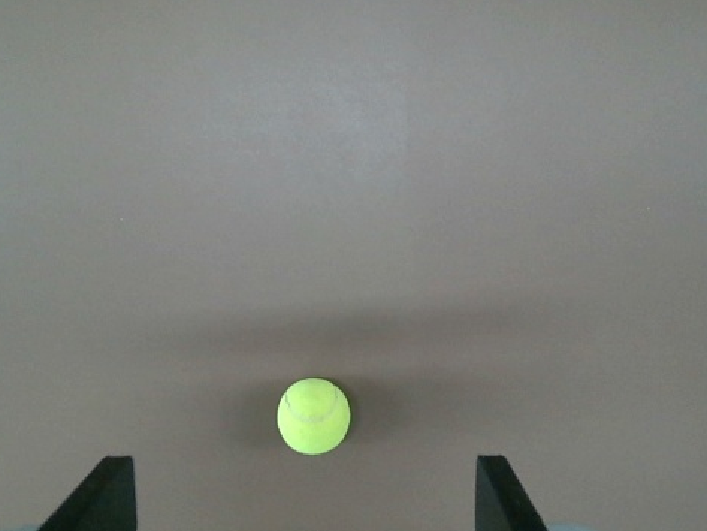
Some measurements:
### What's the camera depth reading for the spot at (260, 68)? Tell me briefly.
Approximately 518mm.

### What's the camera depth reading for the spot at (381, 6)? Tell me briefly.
Approximately 512mm.

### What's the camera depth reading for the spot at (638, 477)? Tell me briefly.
Approximately 566mm.

